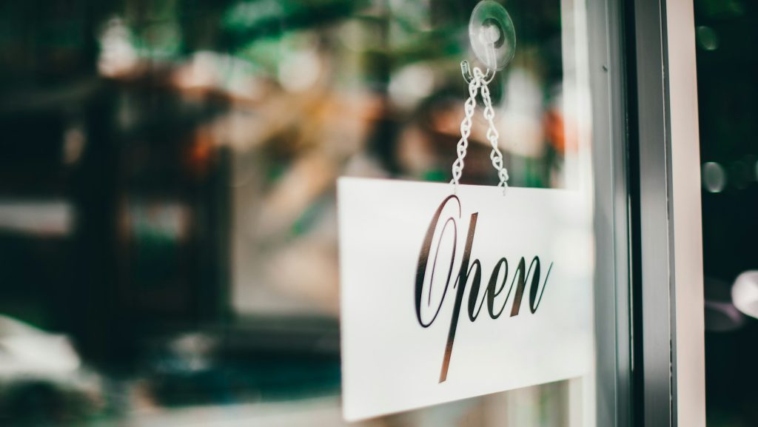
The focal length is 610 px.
Operator: Ranking the white hanging sign and the point at (733, 54) by distance from the camera, which comes out farther? Answer in a sentence.
Robot: My answer is the point at (733, 54).
Operator: what depth is the metal hook seen at (488, 70) at
[cm] Tell me briefly.
Robot: Estimated at 55.7 centimeters.
Operator: How much distance lies between the white hanging sign seen at (459, 292) and the metal hook seen at (488, 70), point to point (cm)? Tell me briefly.
Robot: About 20.5 centimeters.
Operator: In this image, which is closer: the point at (276, 297) or the white chain? Tell me briefly.
Robot: Looks like the point at (276, 297).
Operator: Let me check the distance from the point at (276, 297) to the white chain seen at (490, 130). [cm] Tell me briefly.
Robot: 25.0 centimeters
Operator: Range to the point at (495, 246) (cm)? Tell me briefly.
Robot: Maybe 54.8 centimeters.
